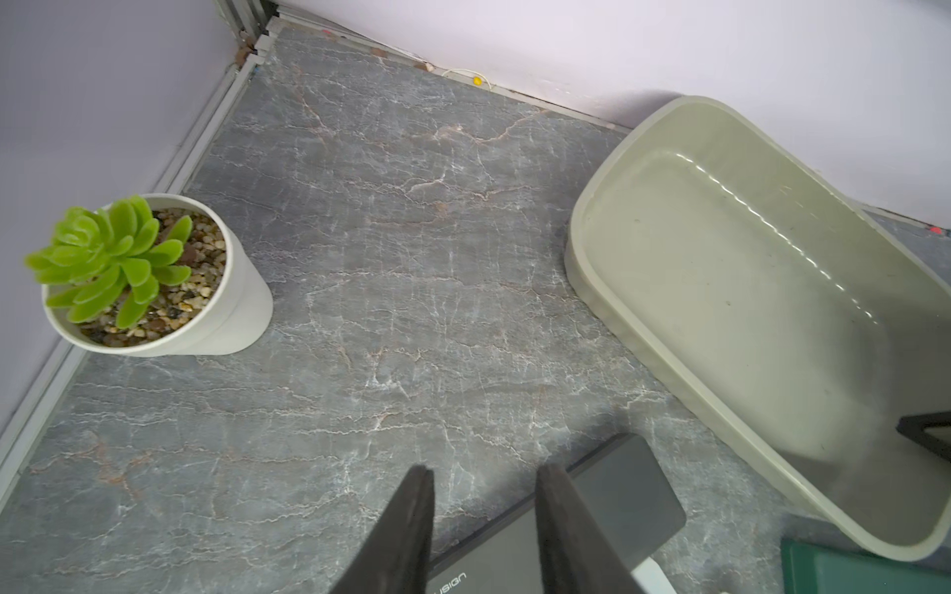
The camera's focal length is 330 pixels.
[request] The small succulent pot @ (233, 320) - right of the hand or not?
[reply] no
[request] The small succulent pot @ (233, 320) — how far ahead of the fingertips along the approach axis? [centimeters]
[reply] 12.4 cm
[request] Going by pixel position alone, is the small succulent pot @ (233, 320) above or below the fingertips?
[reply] above
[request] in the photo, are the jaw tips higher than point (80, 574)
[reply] yes
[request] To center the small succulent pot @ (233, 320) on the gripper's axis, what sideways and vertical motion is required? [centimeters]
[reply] left by 16.0 cm and down by 2.5 cm
